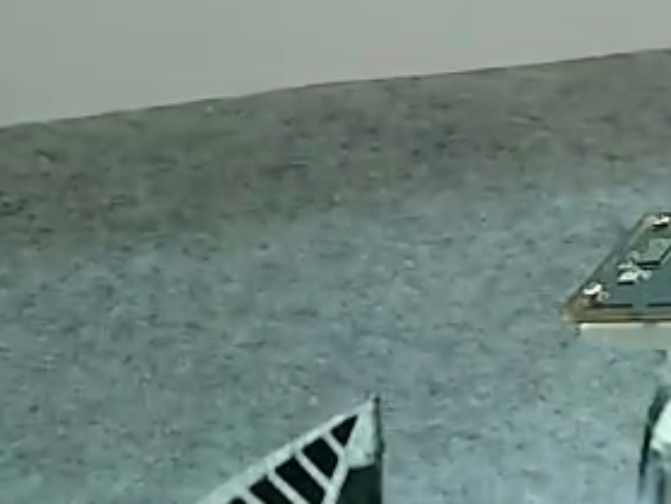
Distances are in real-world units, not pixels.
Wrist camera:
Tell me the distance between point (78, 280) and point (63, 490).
9.5 cm
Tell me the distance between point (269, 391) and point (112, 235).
10.2 cm
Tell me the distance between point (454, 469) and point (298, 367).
6.2 cm
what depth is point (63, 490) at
29.0 cm
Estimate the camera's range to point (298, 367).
32.9 cm
